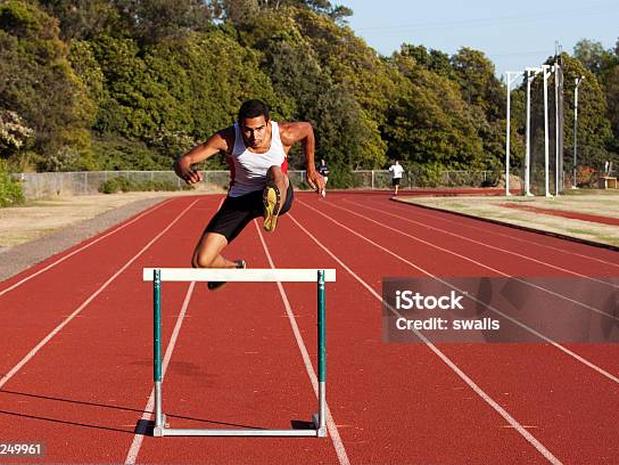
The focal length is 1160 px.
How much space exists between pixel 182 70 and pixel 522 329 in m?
63.5

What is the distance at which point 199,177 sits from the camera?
7.03m

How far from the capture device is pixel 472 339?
1113cm

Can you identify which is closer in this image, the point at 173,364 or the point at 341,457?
the point at 341,457

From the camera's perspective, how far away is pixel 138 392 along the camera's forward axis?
8.51 m

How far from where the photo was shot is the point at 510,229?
2860cm

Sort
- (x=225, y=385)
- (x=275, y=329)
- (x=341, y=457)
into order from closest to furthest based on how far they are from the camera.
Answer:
(x=341, y=457) < (x=225, y=385) < (x=275, y=329)

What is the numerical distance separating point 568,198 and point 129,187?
25699 mm

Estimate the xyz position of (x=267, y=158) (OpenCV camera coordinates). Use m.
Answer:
(-0.26, -0.46, 7.32)

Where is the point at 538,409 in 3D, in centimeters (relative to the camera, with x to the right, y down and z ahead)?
(157, 121, 791)

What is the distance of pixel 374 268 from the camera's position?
60.5 feet

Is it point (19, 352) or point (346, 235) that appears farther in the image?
point (346, 235)

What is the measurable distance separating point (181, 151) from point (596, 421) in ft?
211

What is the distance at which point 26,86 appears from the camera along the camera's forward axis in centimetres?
5196

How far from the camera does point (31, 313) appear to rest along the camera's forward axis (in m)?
13.0

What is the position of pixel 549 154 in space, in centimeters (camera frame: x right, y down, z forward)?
(1013, -330, 4879)

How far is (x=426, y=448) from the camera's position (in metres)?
6.77

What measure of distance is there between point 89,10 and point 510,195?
108ft

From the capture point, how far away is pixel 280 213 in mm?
7279

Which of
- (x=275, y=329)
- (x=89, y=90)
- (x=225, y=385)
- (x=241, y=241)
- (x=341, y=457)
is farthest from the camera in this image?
(x=89, y=90)

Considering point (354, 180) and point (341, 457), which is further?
point (354, 180)

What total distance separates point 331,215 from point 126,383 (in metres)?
26.8

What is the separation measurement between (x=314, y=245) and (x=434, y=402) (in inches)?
602
